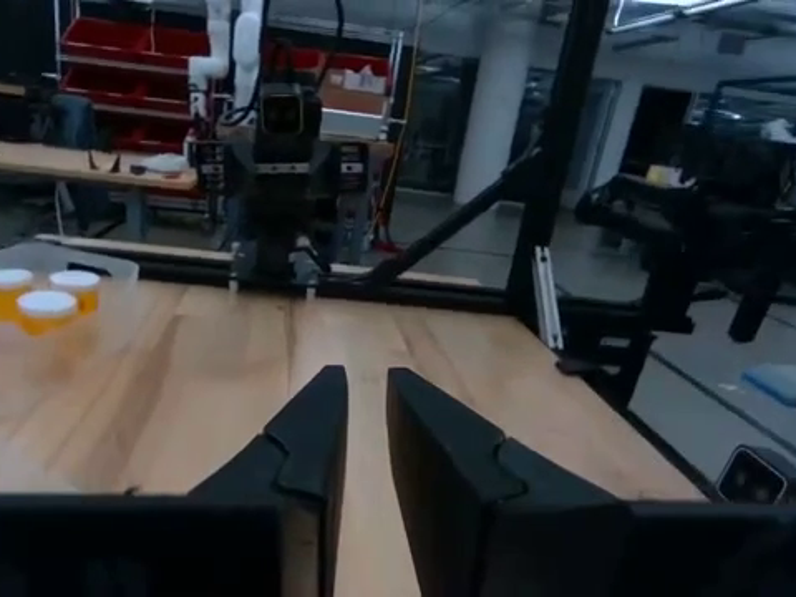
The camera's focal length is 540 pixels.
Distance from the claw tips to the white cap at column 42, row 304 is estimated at 418 millimetres.
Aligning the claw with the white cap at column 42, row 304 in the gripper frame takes 247 millimetres to the left and 97 millimetres down.
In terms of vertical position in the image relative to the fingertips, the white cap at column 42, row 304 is further up.
